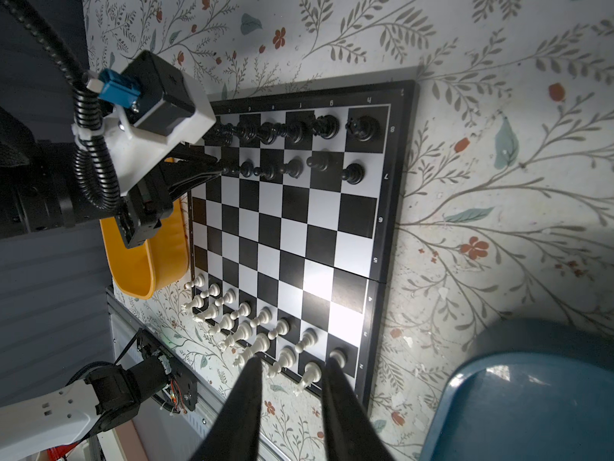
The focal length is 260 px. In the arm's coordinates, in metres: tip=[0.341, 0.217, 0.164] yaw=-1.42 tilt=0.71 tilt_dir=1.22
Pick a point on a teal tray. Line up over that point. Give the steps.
Teal tray: pixel (555, 399)
Going straight down, the gripper lands at: (401, 265)
Offset right in the picture ~ 0.100 m
Offset up in the picture ~ -0.067 m
Picture right, in the arm's axes = (cos(yaw), sin(yaw)) = (cos(-1.42), sin(-1.42)) = (0.150, -0.989)
Picture up, in the arm's axes = (-sin(yaw), cos(yaw)) = (0.989, 0.150)
Move = offset right * picture right + offset up * picture up = 0.100 * (0.150, -0.989) + (-0.067) * (0.989, 0.150) = (-0.051, -0.109) m
New position = tip + move = (0.341, 0.217) + (-0.051, -0.109) = (0.290, 0.108) m
Distance to move = sqrt((-0.051)**2 + (-0.109)**2) = 0.120 m
Lined up before moving (within 0.02 m)? 0.120 >= 0.02, so no
